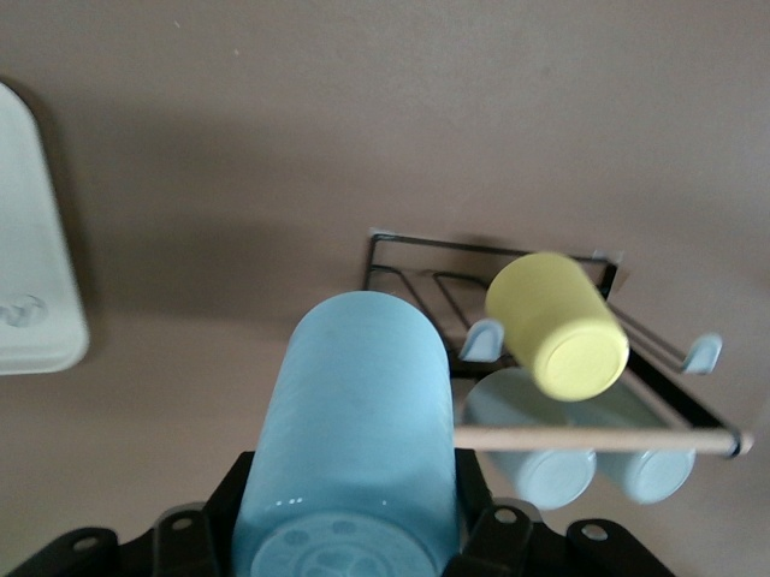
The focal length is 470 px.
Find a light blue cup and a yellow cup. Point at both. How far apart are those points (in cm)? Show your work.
Light blue cup: at (349, 495), depth ≈ 10.3 cm
Yellow cup: at (566, 335), depth ≈ 26.4 cm
Difference across the image ≈ 11.1 cm
Depth difference = 26.4 - 10.3 = 16.1 cm
Distance = √(difference across the image² + depth difference²) = √(11.1² + 16.1²) = 19.6 cm
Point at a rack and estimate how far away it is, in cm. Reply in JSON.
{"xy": [445, 277], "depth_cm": 41.3}
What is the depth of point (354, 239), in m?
0.385
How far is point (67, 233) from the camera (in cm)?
34.3
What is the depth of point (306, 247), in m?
0.381
